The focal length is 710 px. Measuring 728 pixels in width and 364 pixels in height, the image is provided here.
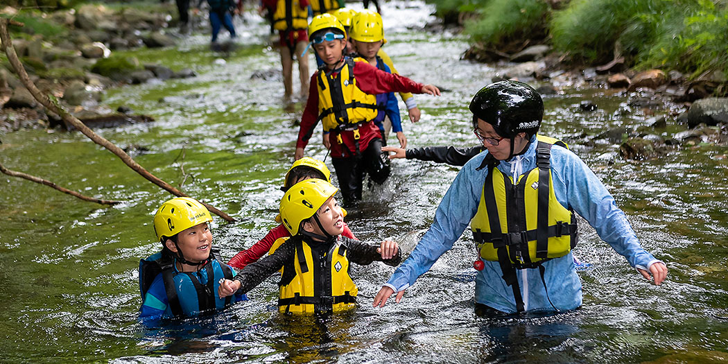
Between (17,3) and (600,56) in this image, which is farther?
(17,3)

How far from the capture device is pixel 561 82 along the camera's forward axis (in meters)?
13.1

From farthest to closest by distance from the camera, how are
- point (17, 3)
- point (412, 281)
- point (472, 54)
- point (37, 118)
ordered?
point (17, 3)
point (472, 54)
point (37, 118)
point (412, 281)

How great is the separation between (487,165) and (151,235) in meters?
4.47

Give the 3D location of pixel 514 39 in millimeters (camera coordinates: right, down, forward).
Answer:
(3588, -3382, 16875)

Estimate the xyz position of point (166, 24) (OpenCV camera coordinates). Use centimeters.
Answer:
(-786, -625, 2817)

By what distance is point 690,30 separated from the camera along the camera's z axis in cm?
1109

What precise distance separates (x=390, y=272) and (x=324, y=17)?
8.18 feet

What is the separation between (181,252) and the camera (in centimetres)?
498

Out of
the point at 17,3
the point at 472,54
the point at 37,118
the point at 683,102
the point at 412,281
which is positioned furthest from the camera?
the point at 17,3

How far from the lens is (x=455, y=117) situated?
11.3m

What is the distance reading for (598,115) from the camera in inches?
412

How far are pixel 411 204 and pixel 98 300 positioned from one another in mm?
3266

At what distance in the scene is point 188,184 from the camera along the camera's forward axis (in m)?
8.96

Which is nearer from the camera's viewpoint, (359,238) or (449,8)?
(359,238)

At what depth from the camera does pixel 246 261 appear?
5.29m

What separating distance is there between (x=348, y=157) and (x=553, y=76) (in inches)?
302

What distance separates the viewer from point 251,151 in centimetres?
1045

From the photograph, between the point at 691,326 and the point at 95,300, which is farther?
the point at 95,300

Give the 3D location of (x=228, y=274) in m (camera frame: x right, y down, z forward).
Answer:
(-0.96, 0.66, 5.02)

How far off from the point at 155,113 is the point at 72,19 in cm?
1561

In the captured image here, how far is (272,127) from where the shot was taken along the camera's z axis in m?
11.9

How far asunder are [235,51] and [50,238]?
49.5ft
